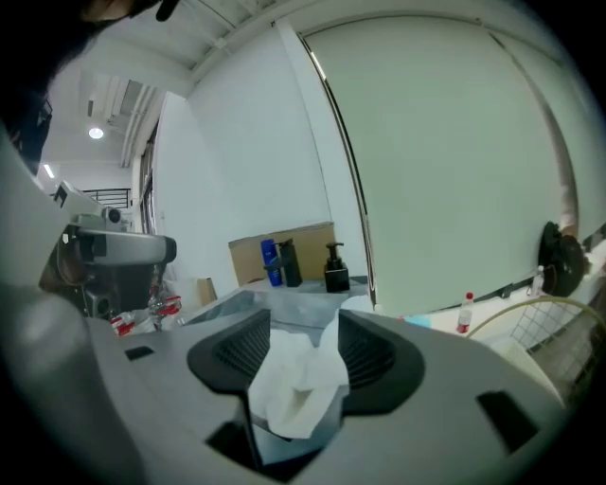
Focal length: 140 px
i need the depth for pixel (203, 320)
Roughly 34.8 centimetres.

Pixel (330, 164) — depth?
Somewhere near 46.8 centimetres.

From this vantage point, how far off is pixel (389, 257)?
57.2 centimetres or so.

Can you tell if pixel (356, 243) is closer to the camera than pixel (374, 223)? Yes or no?
yes

distance pixel (418, 183) and pixel (430, 242)
Estimated: 26.4 centimetres.

How far is pixel (418, 183) from where the picture was taken?
50.1 centimetres.

How far are pixel (330, 164) and pixel (203, 320) from each other?
~66.8 centimetres

